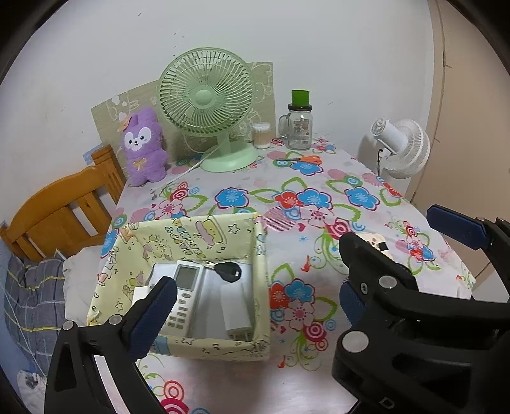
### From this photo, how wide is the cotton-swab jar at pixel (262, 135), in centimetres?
approx. 6.2 centimeters

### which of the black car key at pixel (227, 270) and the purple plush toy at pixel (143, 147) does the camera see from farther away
the purple plush toy

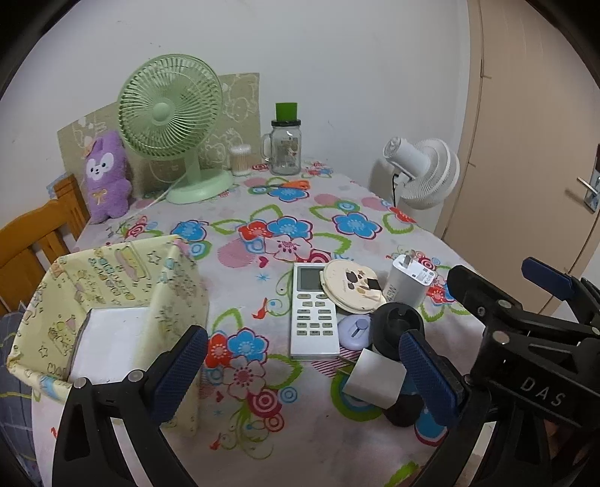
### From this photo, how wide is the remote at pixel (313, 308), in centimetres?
approx. 4.4 centimeters

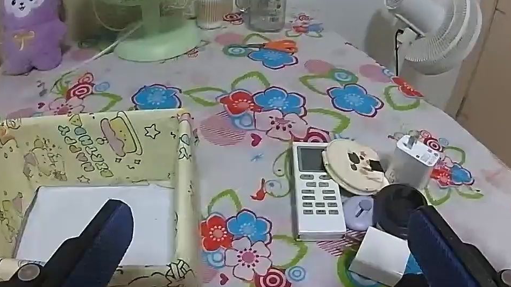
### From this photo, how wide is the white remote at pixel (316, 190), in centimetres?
approx. 4.5 centimeters

